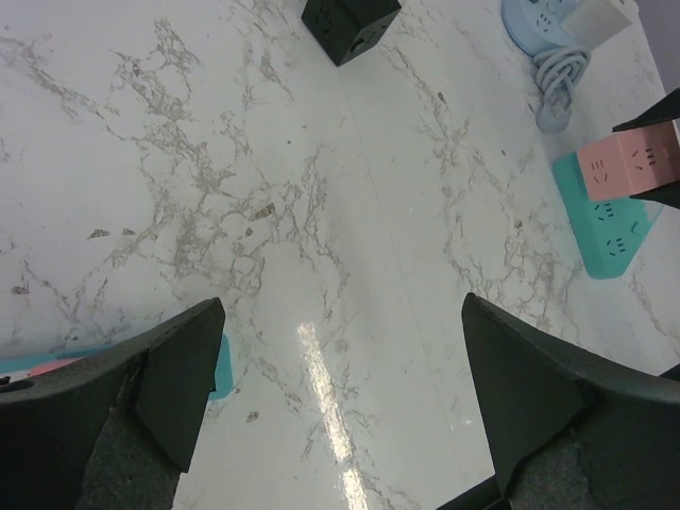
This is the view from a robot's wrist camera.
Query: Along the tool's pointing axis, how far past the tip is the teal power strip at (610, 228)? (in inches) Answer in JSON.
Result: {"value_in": 9}
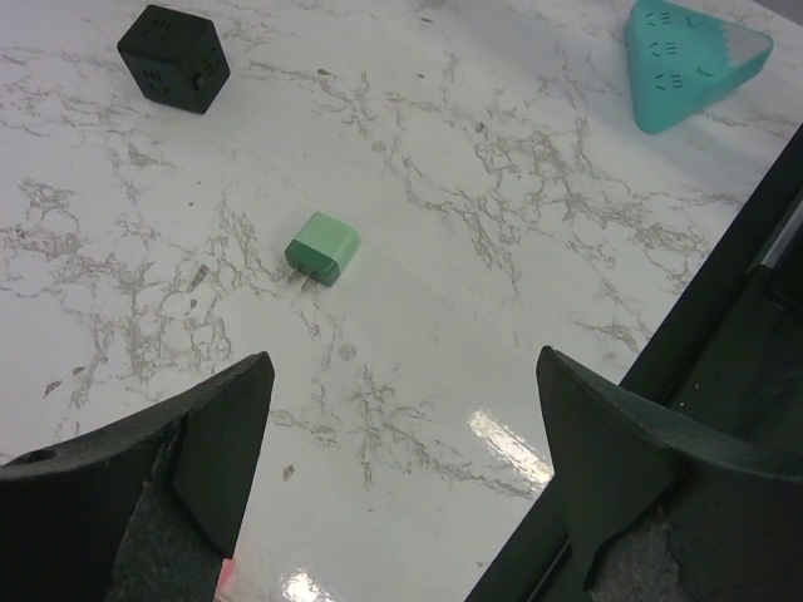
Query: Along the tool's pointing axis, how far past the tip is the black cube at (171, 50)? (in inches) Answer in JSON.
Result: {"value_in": 13}
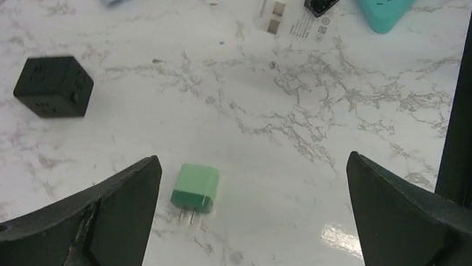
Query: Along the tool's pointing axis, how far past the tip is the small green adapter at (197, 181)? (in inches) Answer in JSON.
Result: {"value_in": 4}
